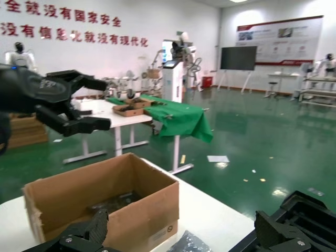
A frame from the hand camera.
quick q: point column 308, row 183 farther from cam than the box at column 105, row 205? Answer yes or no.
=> yes
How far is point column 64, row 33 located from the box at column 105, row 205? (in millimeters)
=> about 6572 mm
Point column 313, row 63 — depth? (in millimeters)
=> about 6275 mm
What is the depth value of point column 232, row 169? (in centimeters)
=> about 242.2 cm
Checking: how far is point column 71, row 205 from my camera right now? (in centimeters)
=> about 60.2 cm
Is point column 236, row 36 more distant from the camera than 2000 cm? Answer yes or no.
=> no
